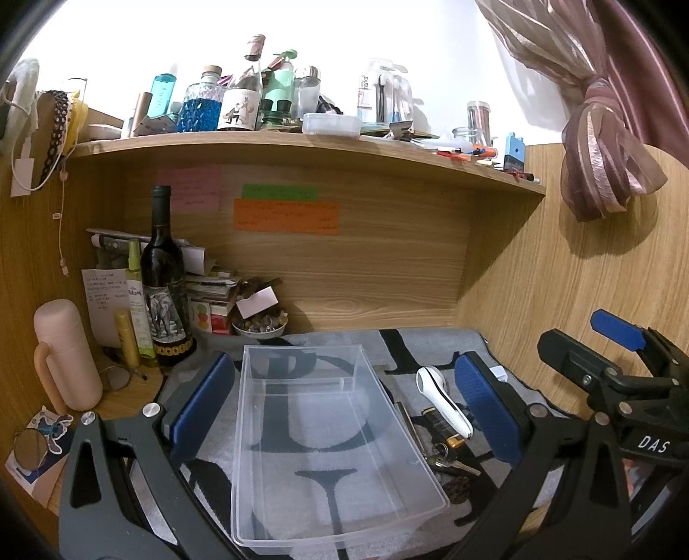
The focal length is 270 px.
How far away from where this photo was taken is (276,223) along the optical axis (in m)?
0.497

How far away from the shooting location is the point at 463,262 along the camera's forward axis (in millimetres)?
606

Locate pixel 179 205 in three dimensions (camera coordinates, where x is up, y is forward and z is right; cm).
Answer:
(14.7, 44.1, -33.0)

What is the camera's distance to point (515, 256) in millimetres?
437

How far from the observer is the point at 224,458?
226 millimetres

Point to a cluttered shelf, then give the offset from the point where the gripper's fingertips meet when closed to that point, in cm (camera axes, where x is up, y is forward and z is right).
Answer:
[302, 147], offset (18.4, 14.1, -4.8)

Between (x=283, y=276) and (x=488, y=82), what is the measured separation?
0.729 metres

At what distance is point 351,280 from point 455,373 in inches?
18.08

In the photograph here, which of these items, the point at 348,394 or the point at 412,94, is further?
the point at 412,94

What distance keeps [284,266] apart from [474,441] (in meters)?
0.458

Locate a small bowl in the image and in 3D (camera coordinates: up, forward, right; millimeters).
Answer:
(259, 328), at (-87, 448, -152)

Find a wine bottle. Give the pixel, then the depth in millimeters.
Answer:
(166,284), 303 millimeters

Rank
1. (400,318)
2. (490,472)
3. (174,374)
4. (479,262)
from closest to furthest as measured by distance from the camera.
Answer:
(490,472), (174,374), (479,262), (400,318)

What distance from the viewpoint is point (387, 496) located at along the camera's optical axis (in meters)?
0.205

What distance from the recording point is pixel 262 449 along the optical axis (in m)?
0.251

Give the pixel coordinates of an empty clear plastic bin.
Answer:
(323, 435)

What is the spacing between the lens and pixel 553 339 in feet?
0.341

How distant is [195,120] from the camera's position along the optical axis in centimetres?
25.6

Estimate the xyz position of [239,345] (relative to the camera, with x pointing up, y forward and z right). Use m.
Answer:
(-0.114, 0.419, -0.181)

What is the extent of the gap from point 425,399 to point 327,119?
1.325 feet

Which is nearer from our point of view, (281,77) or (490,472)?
(490,472)
